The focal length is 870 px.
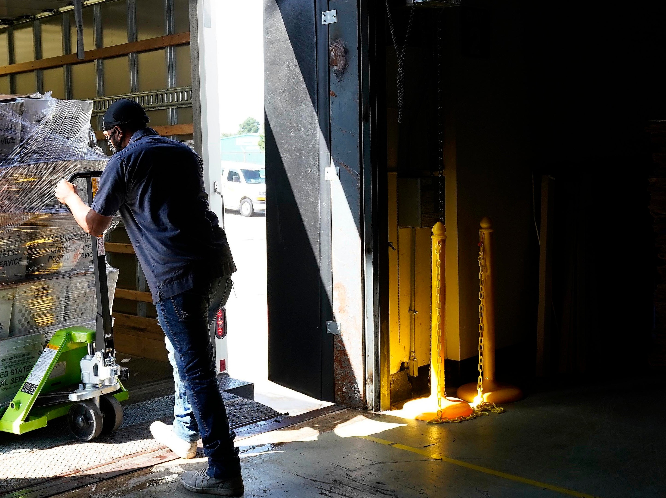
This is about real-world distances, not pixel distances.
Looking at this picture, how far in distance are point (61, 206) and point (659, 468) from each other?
4091 millimetres

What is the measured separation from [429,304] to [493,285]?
0.52 metres

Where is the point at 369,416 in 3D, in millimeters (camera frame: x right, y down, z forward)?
(251, 1158, 6100)

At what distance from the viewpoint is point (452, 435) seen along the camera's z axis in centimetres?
572

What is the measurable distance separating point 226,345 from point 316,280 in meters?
0.89

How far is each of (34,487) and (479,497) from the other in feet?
7.85

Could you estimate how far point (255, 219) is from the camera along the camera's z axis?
2287 centimetres

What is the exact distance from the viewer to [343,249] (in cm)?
613

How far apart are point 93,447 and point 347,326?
193 cm

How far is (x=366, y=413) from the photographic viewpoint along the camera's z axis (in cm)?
616

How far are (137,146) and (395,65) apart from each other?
7.39 ft

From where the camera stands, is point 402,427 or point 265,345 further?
point 265,345

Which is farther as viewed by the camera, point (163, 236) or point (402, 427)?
point (402, 427)

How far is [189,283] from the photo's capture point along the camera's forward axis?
460 centimetres

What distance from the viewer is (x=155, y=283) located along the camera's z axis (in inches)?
184

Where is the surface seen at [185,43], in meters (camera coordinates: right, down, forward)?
(-1.11, -1.56, 6.51)

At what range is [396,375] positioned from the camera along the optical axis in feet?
20.7

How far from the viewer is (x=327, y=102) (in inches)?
241

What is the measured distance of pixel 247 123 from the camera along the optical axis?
1520 inches

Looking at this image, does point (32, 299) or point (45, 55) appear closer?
point (32, 299)

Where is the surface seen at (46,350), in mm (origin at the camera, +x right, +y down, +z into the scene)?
(-1861, 660, 5548)

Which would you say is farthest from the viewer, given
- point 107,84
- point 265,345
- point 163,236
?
point 265,345

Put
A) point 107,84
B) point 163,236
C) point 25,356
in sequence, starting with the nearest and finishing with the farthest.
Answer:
point 163,236 < point 25,356 < point 107,84
